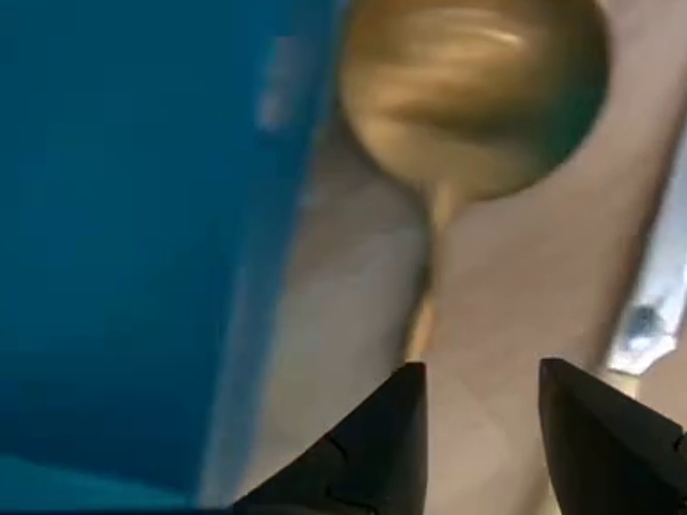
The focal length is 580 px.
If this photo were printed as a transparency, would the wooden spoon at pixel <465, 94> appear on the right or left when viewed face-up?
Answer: right
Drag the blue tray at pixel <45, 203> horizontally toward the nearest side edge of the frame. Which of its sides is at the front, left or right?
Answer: left
